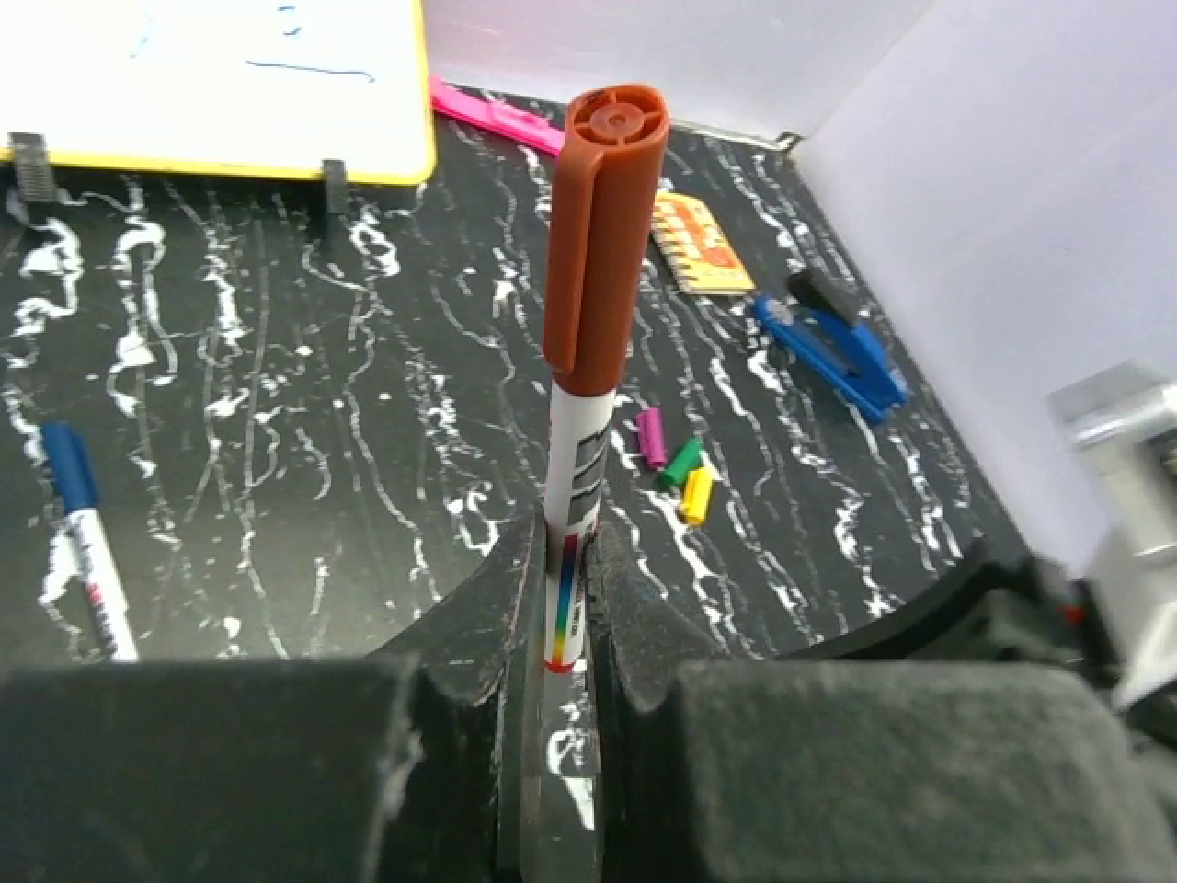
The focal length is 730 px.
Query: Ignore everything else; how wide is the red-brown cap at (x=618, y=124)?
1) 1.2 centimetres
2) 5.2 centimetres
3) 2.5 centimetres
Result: 1
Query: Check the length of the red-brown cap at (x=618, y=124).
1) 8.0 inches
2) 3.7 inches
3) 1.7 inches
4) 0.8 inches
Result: 3
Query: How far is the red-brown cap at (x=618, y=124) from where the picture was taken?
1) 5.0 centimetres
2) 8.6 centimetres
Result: 2
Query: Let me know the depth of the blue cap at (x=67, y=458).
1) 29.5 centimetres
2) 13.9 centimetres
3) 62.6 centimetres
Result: 1
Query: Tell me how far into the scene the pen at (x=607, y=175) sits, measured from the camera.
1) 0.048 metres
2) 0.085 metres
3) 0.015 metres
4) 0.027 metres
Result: 2
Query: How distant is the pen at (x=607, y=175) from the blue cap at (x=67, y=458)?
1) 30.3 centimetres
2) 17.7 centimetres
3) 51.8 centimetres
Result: 1
